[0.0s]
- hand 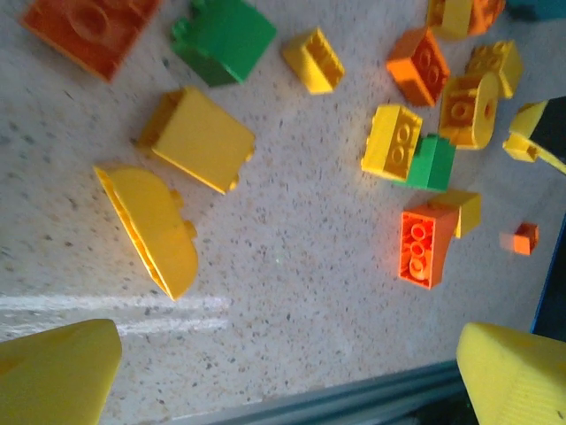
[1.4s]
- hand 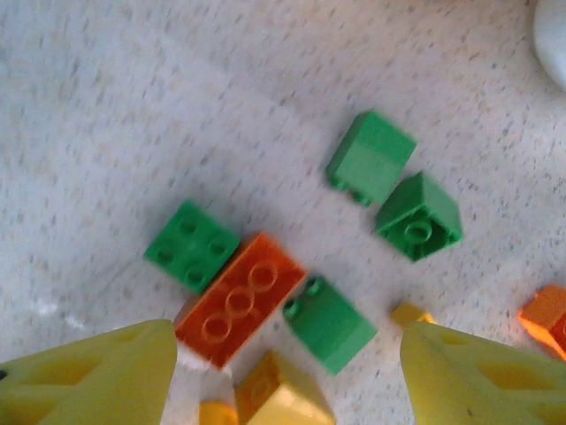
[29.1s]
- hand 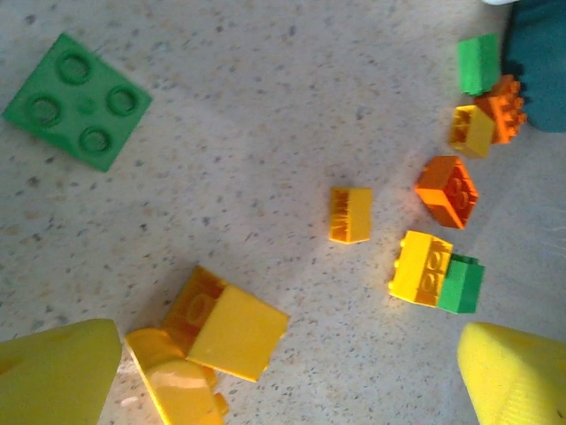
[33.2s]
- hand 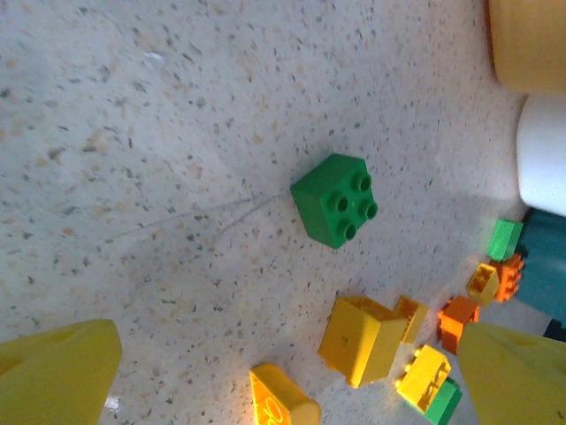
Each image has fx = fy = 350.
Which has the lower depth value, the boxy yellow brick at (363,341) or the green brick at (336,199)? The green brick
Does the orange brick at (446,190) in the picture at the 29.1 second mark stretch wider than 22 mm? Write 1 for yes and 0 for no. 1
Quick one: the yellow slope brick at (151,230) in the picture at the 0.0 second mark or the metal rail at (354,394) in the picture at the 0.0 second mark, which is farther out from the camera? The metal rail
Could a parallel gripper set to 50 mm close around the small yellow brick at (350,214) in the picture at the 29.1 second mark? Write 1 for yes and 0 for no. 1
